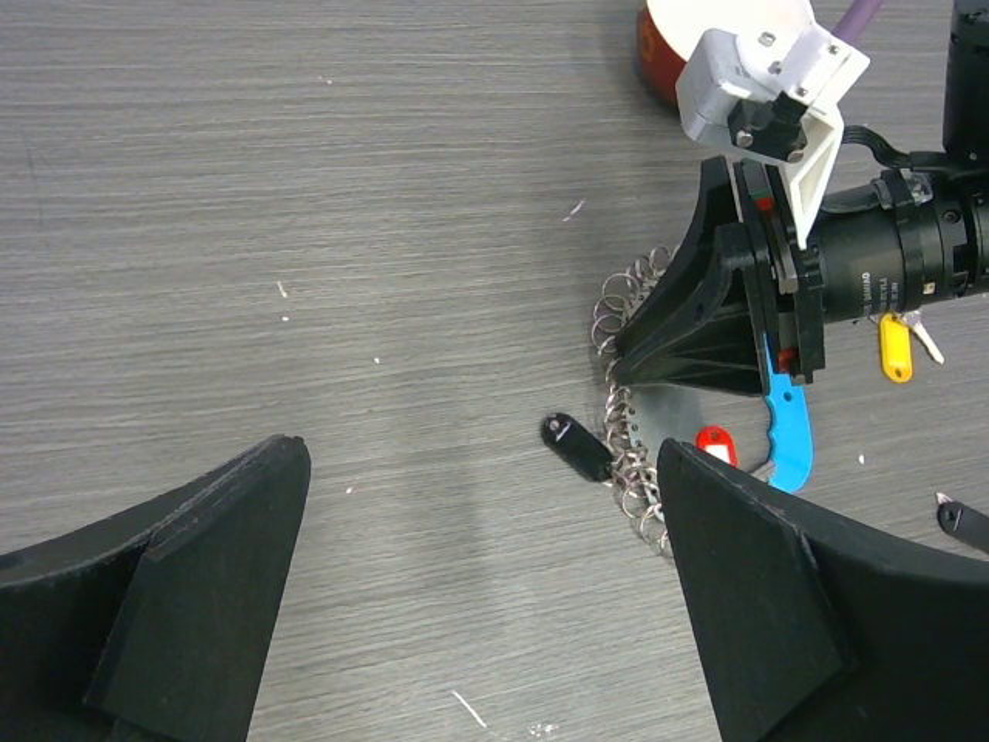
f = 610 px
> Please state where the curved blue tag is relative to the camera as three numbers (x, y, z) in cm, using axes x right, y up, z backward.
18.1, -3.8, -36.9
